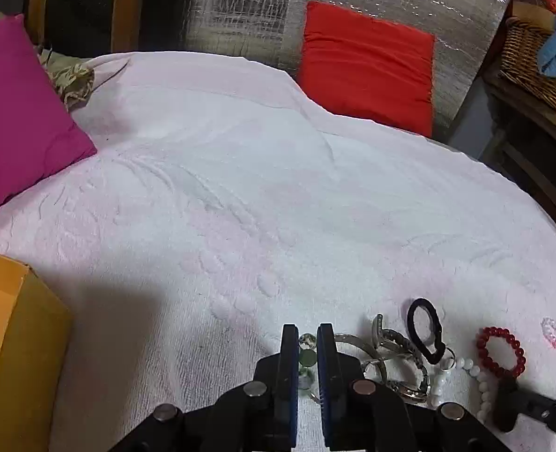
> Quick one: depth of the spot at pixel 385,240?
273 mm
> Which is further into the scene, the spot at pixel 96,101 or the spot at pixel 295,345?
The spot at pixel 96,101
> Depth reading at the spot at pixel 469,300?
230 mm
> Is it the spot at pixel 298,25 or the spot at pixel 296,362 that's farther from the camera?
The spot at pixel 298,25
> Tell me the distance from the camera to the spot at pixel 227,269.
222 mm
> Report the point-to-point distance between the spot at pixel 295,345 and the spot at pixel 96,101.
515 mm
